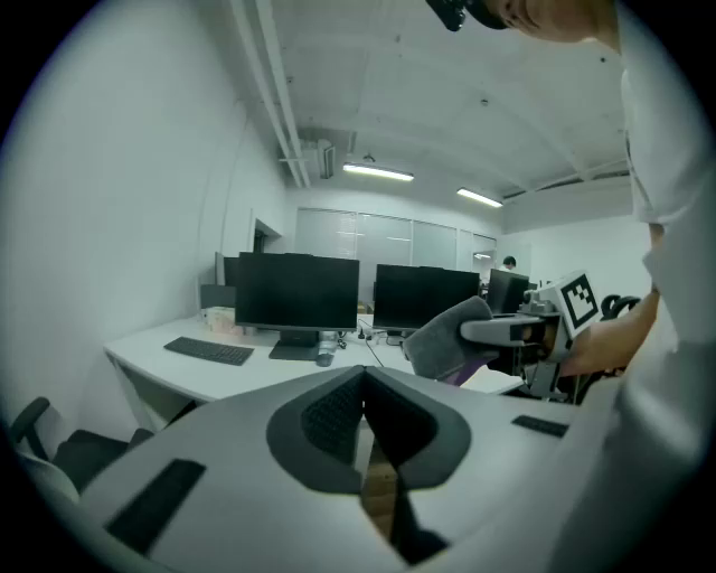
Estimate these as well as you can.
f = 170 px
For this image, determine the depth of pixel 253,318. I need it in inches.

25.7in

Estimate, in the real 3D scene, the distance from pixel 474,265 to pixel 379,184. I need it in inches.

116.9in

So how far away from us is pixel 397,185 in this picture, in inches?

129.2in

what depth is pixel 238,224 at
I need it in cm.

158.8cm

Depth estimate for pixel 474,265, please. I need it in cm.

371.1cm

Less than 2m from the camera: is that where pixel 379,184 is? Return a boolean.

false

